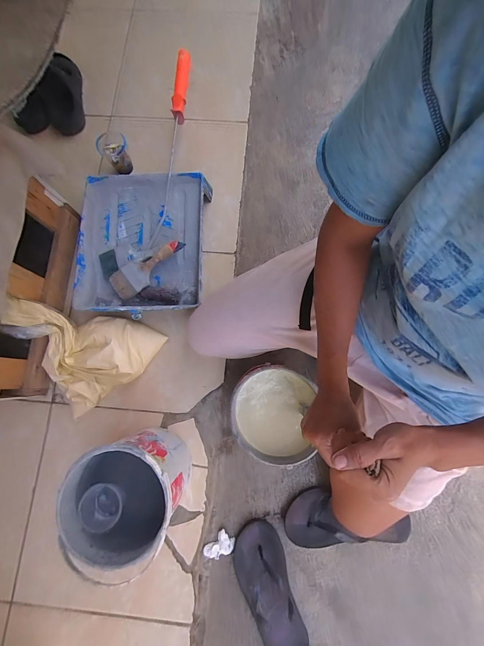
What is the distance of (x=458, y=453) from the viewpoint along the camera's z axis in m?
0.286

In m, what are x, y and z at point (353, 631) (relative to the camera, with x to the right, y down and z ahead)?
(0.232, 0.640, 0.585)

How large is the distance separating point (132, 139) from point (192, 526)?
0.942 meters

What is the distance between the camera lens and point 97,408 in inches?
25.06

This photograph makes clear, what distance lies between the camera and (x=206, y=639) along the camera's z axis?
0.585m

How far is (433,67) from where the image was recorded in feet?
0.554

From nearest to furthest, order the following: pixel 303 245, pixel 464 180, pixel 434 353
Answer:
1. pixel 464 180
2. pixel 434 353
3. pixel 303 245

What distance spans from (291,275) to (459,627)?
81.2cm

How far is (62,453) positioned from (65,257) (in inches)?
17.59

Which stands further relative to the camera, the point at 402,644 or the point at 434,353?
the point at 402,644

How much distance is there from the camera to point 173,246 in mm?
635

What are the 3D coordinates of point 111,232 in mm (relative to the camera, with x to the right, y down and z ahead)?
(-312, -218, 676)

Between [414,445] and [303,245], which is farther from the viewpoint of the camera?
[303,245]

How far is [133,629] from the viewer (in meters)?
0.561

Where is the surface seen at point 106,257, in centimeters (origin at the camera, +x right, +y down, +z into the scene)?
(-32.1, -15.5, 66.9)

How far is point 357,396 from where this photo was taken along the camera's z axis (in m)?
0.544

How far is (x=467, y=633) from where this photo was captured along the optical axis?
23.07 inches

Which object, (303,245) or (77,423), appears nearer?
(303,245)

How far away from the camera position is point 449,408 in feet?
1.414

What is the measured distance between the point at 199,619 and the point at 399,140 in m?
0.878

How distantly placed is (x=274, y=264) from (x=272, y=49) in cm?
88.4

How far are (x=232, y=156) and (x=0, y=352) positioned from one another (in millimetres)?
740

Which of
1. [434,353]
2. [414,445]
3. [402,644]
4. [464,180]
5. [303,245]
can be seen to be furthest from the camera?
[402,644]
